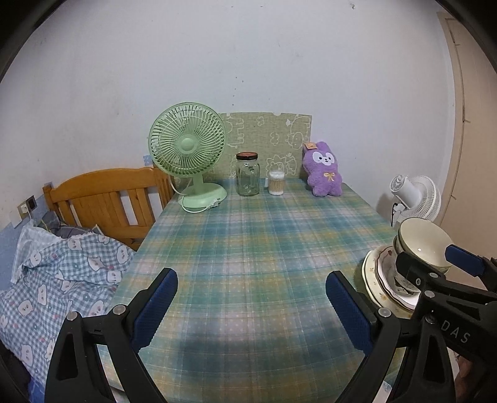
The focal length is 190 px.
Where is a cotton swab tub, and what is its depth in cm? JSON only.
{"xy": [276, 183], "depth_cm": 62.8}
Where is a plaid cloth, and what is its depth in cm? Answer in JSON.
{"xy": [248, 248], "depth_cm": 41.3}
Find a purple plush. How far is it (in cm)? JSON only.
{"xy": [325, 170], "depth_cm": 61.9}
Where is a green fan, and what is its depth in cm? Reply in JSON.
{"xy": [189, 155], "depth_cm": 46.1}
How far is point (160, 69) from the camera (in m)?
0.50
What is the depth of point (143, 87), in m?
0.53
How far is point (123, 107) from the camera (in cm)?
55.2
